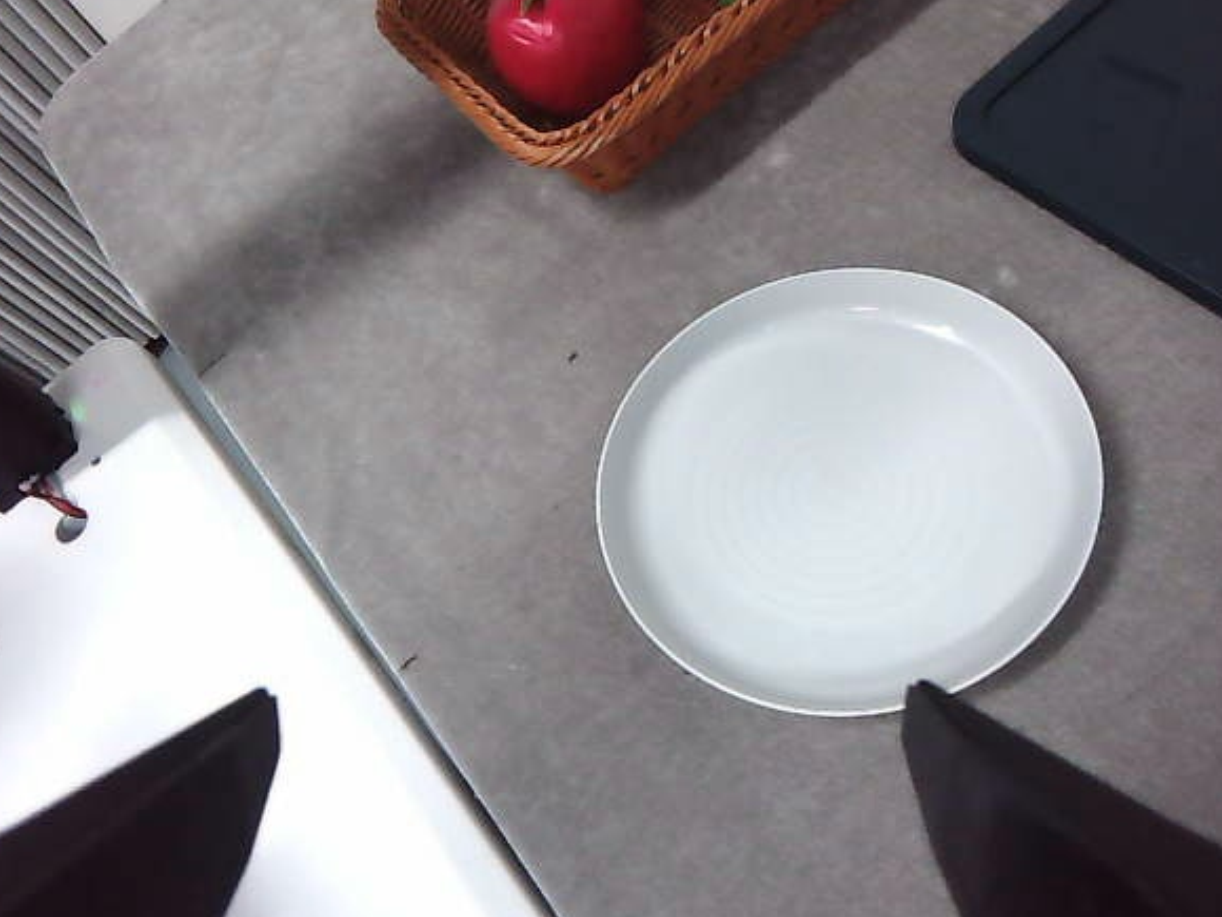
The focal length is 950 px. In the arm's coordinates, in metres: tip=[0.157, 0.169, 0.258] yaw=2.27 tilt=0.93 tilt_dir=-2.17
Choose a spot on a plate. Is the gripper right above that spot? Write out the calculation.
Plate: pixel (850, 492)
Going straight down, the gripper lands at: (832, 906)
Gap right in the picture ≈ 0.026 m
Gap up in the picture ≈ 0.146 m
Picture right, in the arm's axes = (cos(yaw), sin(yaw)) = (cos(2.27), sin(2.27)) = (-0.644, 0.765)
Picture up, in the arm's axes = (-sin(yaw), cos(yaw)) = (-0.765, -0.644)
Move = gap right × picture right + gap up × picture up = 0.026 × (-0.644, 0.765) + 0.146 × (-0.765, -0.644) = (-0.128, -0.074) m
Goal = tip + move = (0.157, 0.169) + (-0.128, -0.074) = (0.029, 0.095) m
Length of the move = √((-0.128)² + (-0.074)²) = 0.148 m
Lined up (within 0.02 m)? 0.148 ≥ 0.02, so no
